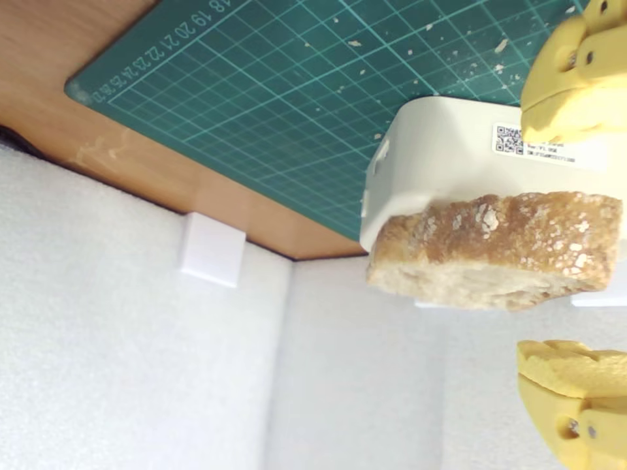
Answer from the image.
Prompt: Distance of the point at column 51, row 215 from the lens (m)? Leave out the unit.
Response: 0.417

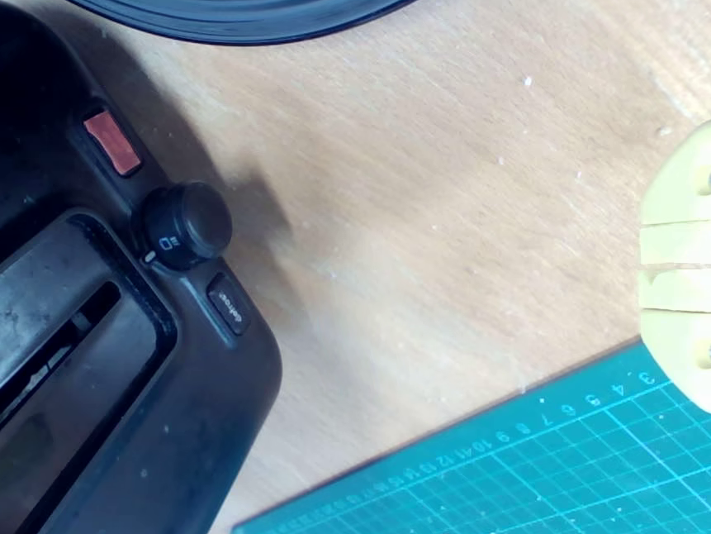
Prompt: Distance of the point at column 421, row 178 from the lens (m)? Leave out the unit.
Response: 0.287

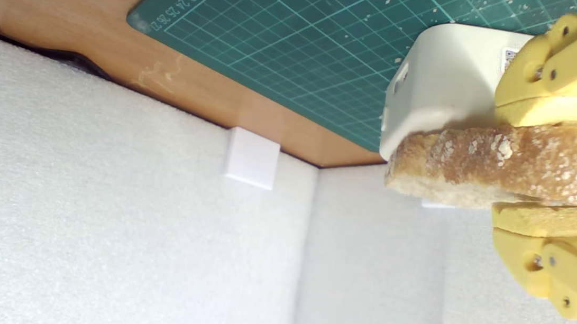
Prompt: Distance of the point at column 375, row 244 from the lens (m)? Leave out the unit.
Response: 0.505

